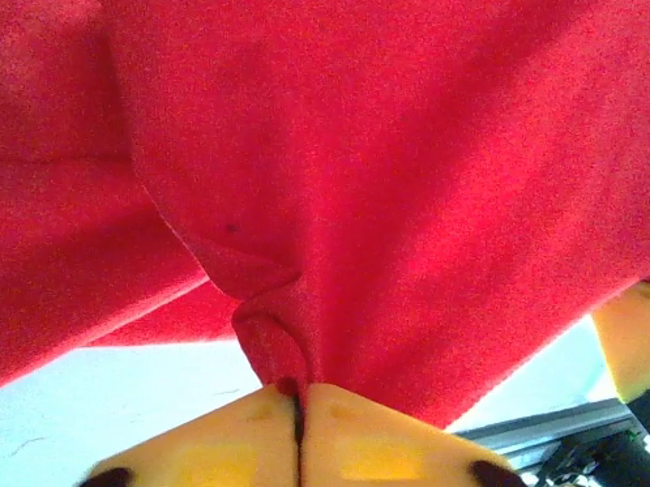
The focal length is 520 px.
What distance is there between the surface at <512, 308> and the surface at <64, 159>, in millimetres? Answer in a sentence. The vector from the surface at <512, 308> to the surface at <64, 159> has a length of 125mm.
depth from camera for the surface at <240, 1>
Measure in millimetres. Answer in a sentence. The estimated depth of the surface at <240, 1> from the camera is 98mm.
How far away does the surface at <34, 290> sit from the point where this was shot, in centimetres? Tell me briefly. The surface at <34, 290> sits 11.0cm from the camera.
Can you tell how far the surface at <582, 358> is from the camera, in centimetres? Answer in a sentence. In this image, the depth of the surface at <582, 358> is roughly 36.4cm.
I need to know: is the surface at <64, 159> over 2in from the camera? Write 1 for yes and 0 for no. 1
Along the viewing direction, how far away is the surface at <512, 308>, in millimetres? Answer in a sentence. The surface at <512, 308> has a depth from the camera of 153mm.
